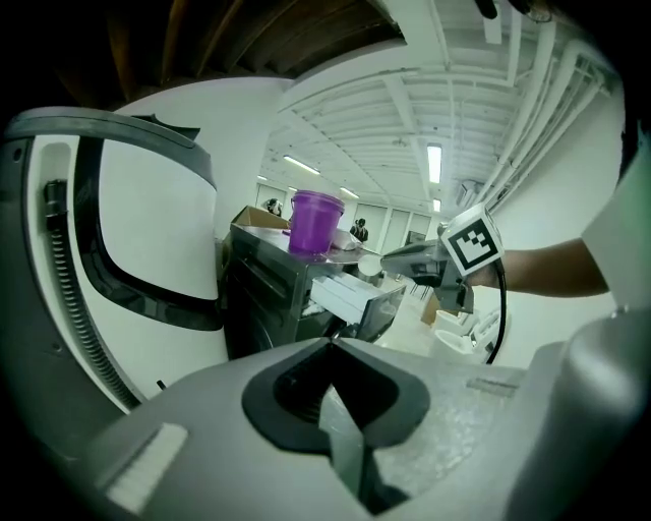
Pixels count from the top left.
Guess how far the spot at column 385, row 243 is from the lens. (in meters) -> 5.22 m
i need the depth for the spot at column 430, row 381
(in meters) -> 0.05 m
which is nearer, the spot at column 403, row 186 or the spot at column 201, row 280 -> the spot at column 201, row 280
Tell me how far into the scene the spot at column 245, row 163 sits, measured from the camera. (in meters) -> 1.28 m
